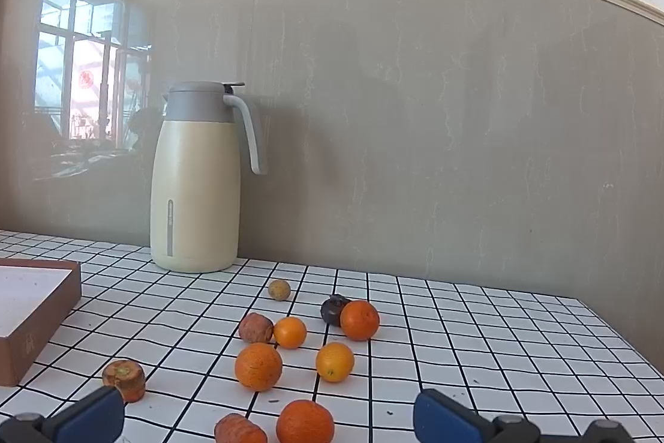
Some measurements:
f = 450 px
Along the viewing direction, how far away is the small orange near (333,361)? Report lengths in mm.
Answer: Its depth is about 385 mm.
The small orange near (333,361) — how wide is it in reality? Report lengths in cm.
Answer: Close to 3.4 cm.
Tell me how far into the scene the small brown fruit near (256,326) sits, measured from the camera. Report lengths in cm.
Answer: Maybe 44.5 cm.
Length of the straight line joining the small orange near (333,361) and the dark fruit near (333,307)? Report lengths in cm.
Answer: Somewhere around 12.9 cm.
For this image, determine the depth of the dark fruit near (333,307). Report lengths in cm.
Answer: About 50.7 cm.
